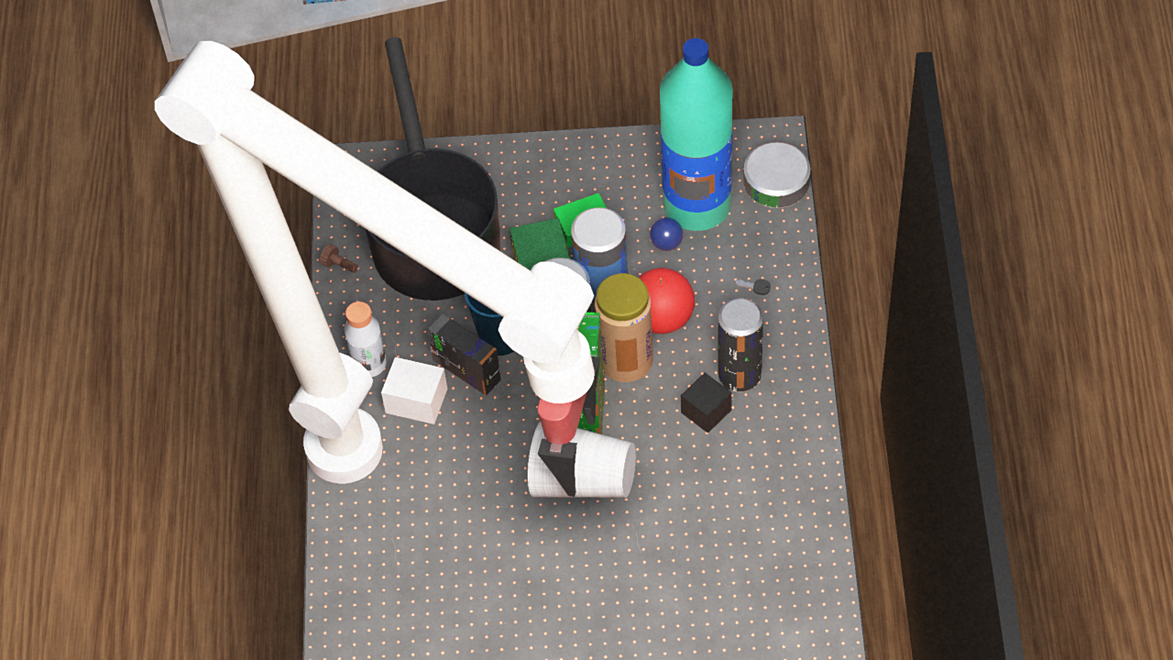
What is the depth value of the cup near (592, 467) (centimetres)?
274 cm
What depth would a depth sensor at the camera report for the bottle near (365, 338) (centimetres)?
302 cm
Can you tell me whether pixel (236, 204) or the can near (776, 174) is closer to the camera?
Pixel (236, 204)
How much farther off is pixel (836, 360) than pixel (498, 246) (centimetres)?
78 cm
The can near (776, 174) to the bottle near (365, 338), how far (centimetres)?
58 cm
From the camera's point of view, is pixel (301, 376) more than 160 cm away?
Yes
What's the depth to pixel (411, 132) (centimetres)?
317 cm
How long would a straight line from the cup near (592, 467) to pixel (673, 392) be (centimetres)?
34 cm
